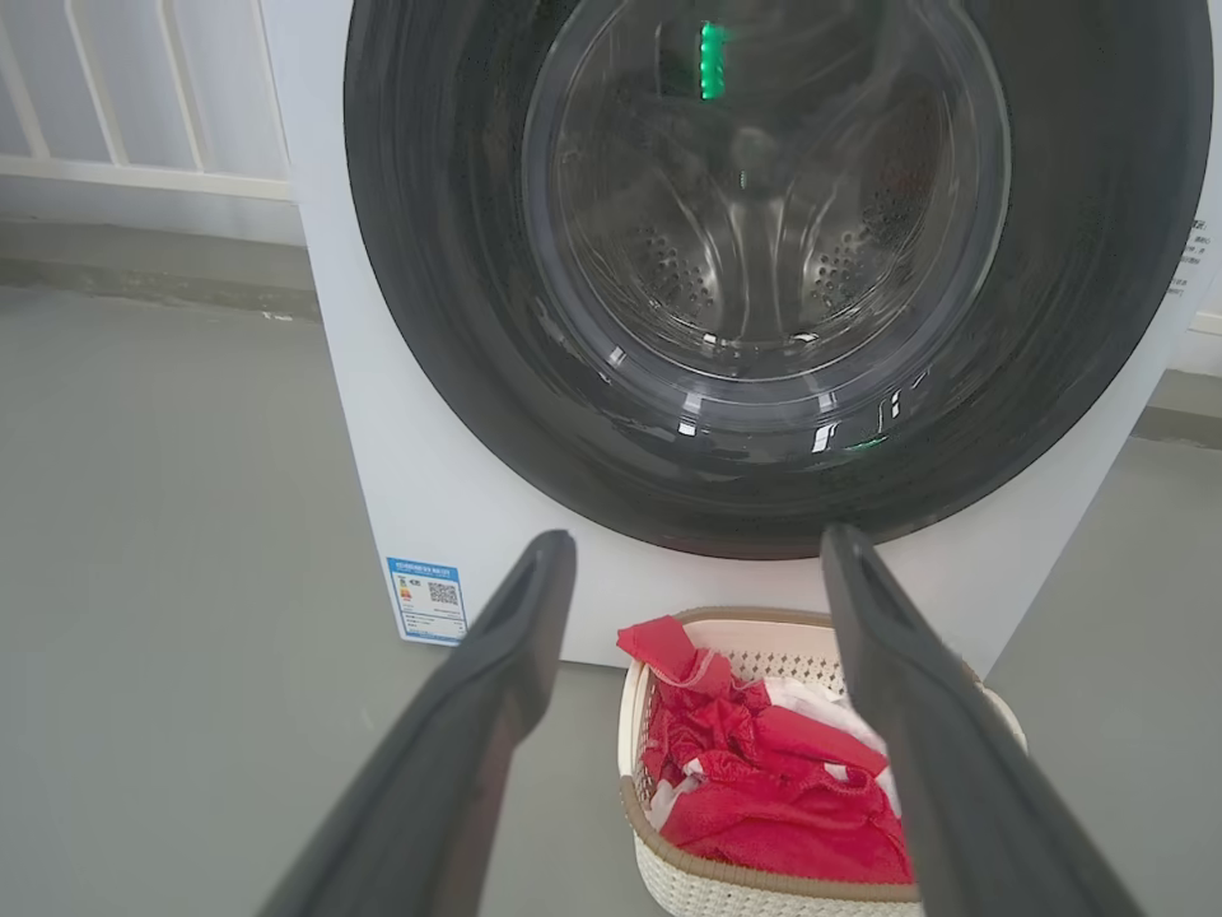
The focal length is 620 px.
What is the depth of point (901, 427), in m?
0.44
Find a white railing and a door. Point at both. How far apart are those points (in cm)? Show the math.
White railing: at (75, 166), depth ≈ 121.6 cm
Door: at (442, 317), depth ≈ 40.3 cm
Offset across the image ≈ 130.2 cm
Depth offset = 121.6 - 40.3 = 81.3 cm
Straight-line distance = √(offset across the image² + depth offset²) = √(130.2² + 81.3²) = 153.5 cm
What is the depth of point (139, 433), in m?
0.92
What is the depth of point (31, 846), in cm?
46.7
